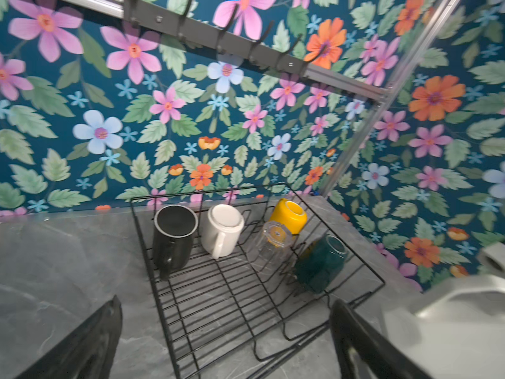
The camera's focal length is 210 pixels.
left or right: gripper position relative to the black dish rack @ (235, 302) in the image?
left

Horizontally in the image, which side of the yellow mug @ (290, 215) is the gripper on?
left

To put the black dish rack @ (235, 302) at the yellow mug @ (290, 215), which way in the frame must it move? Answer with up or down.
up

